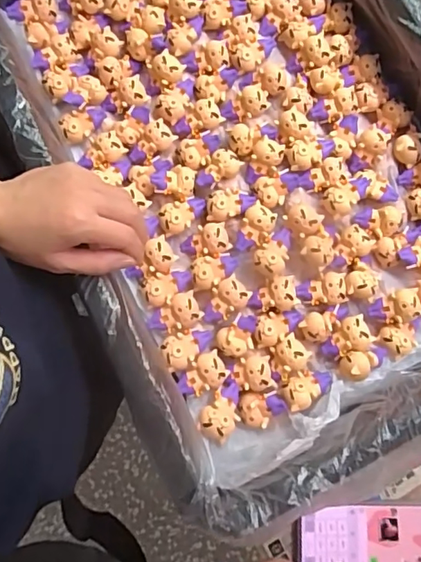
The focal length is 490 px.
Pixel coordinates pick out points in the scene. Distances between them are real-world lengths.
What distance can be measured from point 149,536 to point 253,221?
1.073 meters

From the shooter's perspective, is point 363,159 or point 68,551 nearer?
point 68,551

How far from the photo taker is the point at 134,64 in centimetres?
47.8

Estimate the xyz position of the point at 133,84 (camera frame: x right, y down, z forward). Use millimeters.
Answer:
(-73, -191, 457)

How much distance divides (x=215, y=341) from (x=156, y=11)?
32.5cm

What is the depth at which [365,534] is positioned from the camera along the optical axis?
0.517 meters

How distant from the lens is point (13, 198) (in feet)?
1.150

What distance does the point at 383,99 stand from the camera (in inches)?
17.83

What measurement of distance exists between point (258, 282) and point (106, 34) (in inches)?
11.15

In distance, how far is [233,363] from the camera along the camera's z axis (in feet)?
1.489

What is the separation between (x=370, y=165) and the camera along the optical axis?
17.80 inches

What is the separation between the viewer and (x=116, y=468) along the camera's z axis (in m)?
1.296

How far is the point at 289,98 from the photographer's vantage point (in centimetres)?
44.5

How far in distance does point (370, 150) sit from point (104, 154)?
249mm

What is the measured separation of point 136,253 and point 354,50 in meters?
0.303

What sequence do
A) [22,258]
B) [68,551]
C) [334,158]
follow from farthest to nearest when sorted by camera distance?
[334,158]
[68,551]
[22,258]

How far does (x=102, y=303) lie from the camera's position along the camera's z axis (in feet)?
1.239

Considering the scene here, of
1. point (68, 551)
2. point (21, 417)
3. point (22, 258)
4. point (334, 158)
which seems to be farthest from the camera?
point (334, 158)

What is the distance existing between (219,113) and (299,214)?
127 mm

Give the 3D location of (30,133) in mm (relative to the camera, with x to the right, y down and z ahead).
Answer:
(-141, -120, 388)

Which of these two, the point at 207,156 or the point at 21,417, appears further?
the point at 207,156

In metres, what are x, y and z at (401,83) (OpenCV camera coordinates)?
(0.190, -0.197, 0.452)
